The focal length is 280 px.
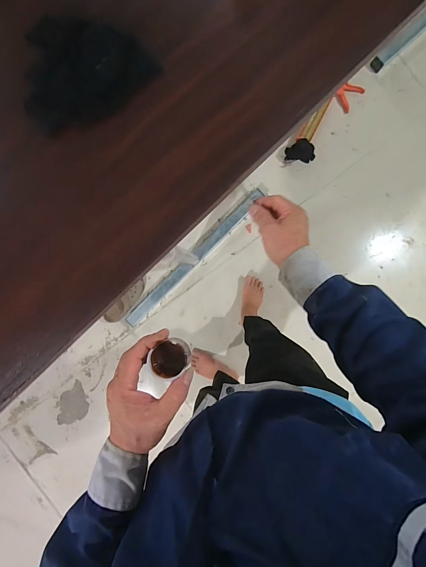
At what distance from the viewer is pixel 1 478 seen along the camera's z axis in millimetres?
1336

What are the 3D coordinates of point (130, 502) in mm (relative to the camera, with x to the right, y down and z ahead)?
(-92, 243, 315)

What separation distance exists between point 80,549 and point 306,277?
396mm

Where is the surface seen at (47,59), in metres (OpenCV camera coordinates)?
(-0.222, -0.301, 0.383)

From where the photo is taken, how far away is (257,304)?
121.1 cm

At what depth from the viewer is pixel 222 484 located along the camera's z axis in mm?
249

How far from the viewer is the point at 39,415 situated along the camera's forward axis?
128.7cm

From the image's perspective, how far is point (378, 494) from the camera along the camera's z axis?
0.18 m

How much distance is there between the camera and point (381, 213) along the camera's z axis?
1.25 meters

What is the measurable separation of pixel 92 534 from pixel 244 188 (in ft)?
3.85

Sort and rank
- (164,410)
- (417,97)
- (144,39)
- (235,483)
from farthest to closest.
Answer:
(417,97), (144,39), (164,410), (235,483)

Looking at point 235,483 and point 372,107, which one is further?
point 372,107

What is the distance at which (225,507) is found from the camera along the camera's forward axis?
0.23 metres

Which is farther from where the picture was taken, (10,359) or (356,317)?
(10,359)

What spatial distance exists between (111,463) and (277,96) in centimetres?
53.5

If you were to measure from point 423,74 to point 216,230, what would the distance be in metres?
1.15

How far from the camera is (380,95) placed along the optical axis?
119.2 centimetres

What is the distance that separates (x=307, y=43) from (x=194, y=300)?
3.211 ft

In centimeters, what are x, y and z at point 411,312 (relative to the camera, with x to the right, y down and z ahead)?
(88.0, 12.8, 126.3)

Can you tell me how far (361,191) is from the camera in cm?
123.4

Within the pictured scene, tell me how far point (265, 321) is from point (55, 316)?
0.81 meters

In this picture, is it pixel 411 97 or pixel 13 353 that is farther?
pixel 411 97

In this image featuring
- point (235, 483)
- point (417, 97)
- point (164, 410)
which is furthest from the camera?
point (417, 97)
